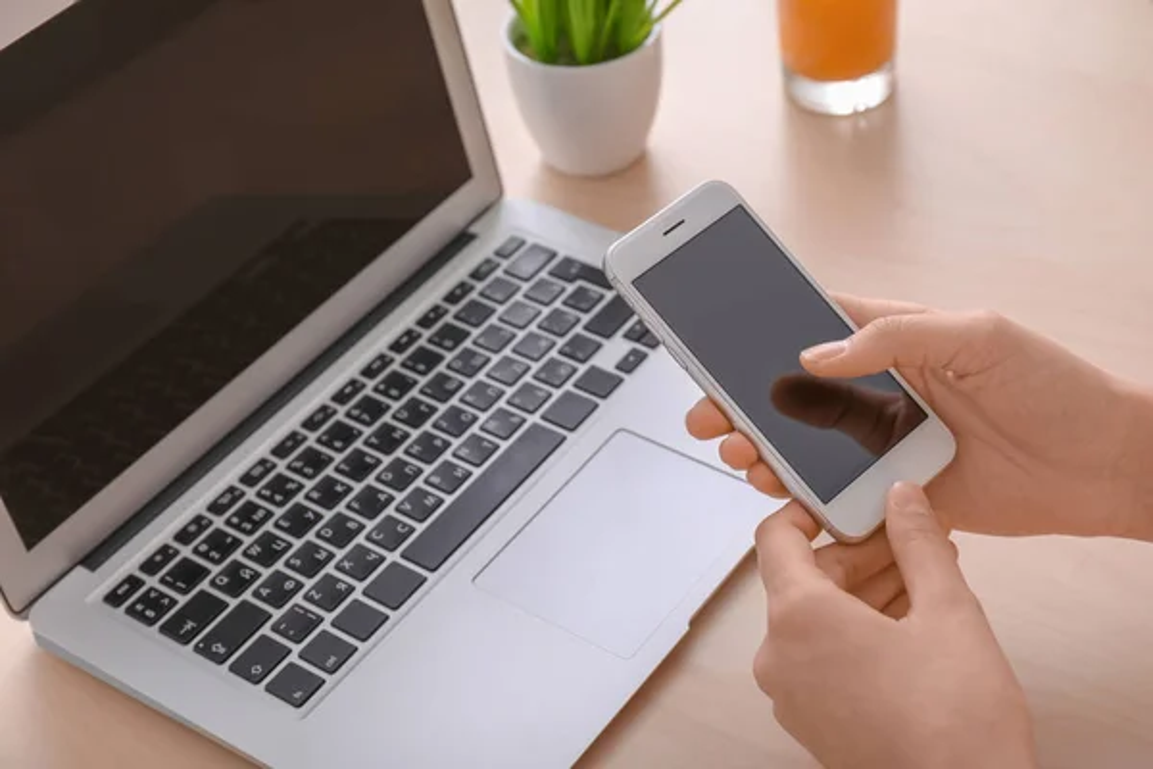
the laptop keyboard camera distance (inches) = 37.7
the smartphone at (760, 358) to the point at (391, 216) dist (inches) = 8.3
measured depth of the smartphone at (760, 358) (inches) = 35.1
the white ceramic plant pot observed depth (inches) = 41.7
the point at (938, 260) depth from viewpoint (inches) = 40.3
